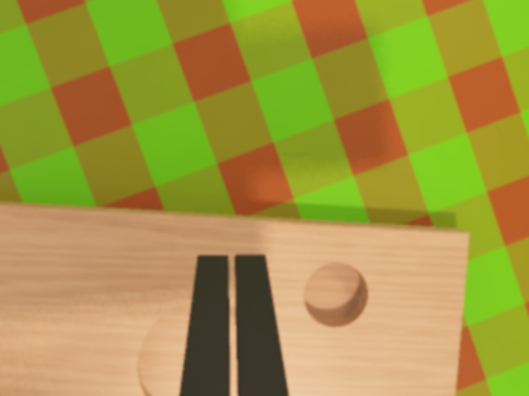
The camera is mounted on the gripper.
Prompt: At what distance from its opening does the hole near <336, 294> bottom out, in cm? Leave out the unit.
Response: 0.6

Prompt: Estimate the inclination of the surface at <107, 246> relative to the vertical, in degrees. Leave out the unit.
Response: 90

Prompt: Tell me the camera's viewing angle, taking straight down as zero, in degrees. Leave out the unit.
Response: 11

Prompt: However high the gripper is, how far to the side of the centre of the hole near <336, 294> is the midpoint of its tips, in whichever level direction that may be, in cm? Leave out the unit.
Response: 3.4

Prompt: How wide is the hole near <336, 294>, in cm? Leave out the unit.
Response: 1.7

